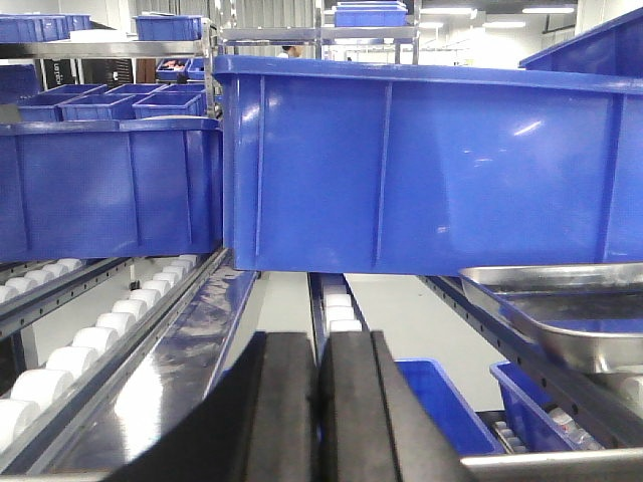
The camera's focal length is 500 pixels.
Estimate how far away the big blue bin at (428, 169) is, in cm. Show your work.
Physical size: about 17.3 cm
Opposite edges: (426, 273), (431, 66)
Size in pixels = sqrt((431 - 426)^2 + (273 - 66)^2) = 207 px
Distance from the camera = focal length * physical size / size in pixels = 500 * 17.3 / 207 = 41.8 cm
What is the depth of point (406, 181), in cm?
41.8
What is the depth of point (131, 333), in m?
0.42
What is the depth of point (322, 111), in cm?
40.2
